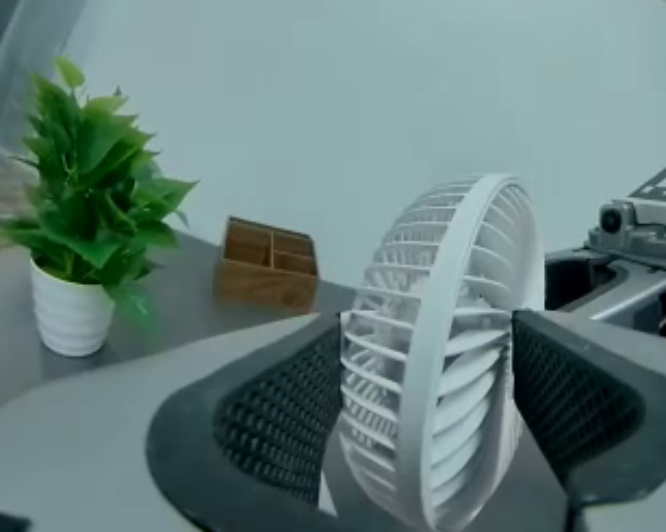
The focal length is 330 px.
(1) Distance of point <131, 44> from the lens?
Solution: That's 0.807 m.
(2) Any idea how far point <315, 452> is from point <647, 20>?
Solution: 1.513 m
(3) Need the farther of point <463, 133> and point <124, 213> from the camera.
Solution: point <463, 133>
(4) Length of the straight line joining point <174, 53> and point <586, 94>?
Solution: That's roughly 1.263 m.
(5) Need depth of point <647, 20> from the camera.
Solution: Looks like 0.598 m.
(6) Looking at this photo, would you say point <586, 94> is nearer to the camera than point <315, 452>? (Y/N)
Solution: N.
